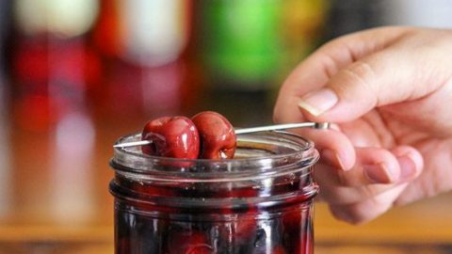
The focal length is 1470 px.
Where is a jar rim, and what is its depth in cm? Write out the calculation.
Pixel: (219, 168)
Edge pixels: (112, 166), (317, 155)
Size in pixels = √((317 - 112)² + (166 - 155)²) = 205 px
Real size ≈ 7.3 cm
Depth = focal length × real size / size in pixels = 1470 × 7.3 / 205 = 52.3 cm
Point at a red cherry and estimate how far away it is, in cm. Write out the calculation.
Pixel: (171, 137)
Edge pixels: (141, 134), (199, 141)
Size in pixels = √((199 - 141)² + (141 - 134)²) = 58 px
Real size ≈ 2.1 cm
Depth = focal length × real size / size in pixels = 1470 × 2.1 / 58 = 53.2 cm
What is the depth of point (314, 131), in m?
0.66
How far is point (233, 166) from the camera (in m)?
0.52
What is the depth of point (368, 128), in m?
0.74
